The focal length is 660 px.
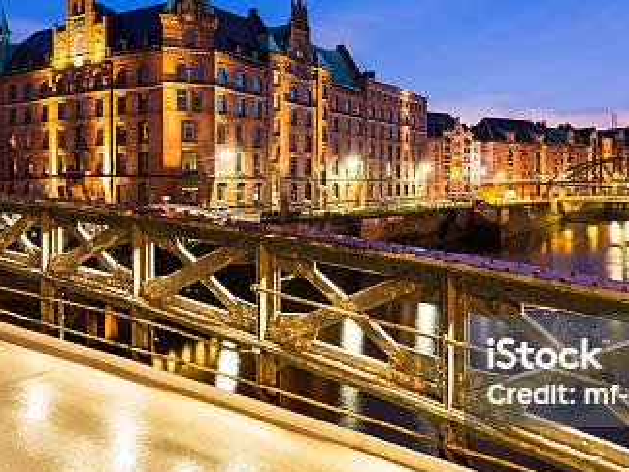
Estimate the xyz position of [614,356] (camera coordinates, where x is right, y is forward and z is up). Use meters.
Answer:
(1.96, 4.15, -0.79)

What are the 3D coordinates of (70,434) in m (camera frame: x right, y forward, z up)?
(-2.09, 5.81, -1.71)

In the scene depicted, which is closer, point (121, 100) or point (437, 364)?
point (437, 364)

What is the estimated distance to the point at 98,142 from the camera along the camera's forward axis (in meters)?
73.5

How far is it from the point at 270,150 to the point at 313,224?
68.1ft

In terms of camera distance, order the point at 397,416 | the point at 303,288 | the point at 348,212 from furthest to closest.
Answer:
the point at 348,212 → the point at 303,288 → the point at 397,416

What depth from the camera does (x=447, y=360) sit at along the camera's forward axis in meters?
4.96

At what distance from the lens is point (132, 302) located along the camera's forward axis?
7.85 metres

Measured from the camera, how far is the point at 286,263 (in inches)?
244

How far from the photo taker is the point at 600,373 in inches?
183

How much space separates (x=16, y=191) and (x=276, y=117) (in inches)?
1273

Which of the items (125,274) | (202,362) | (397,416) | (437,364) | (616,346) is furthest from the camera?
(202,362)

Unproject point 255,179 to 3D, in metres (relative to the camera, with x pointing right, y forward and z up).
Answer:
(-6.69, 75.95, 6.45)

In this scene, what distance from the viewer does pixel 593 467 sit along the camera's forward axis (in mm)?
4204

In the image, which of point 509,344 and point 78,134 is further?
point 78,134

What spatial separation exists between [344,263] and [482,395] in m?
1.58

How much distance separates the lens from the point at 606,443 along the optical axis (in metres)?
4.23

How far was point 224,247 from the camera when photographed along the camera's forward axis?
667cm

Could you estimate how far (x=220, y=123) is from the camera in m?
70.8

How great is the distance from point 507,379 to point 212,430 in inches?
105

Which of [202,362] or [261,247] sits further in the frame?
[202,362]

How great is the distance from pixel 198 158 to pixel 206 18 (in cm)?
1486

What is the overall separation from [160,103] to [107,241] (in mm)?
63680
